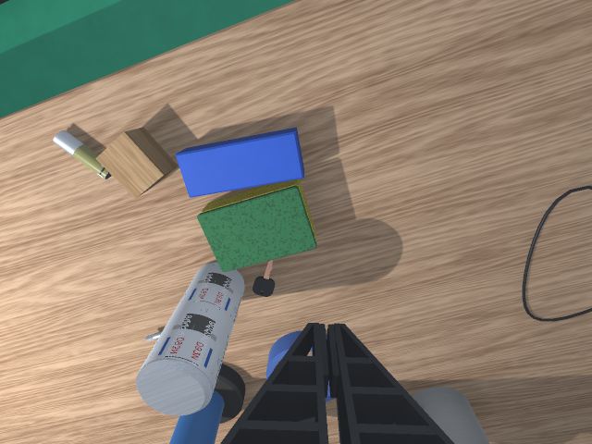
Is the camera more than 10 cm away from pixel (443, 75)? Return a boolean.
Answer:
True
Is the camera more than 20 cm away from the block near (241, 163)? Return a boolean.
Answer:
True
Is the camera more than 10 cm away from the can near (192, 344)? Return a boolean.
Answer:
True
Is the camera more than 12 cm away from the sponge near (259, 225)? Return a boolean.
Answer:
True
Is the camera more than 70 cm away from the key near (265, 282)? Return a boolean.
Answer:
False
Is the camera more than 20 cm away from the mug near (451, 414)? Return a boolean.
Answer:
True
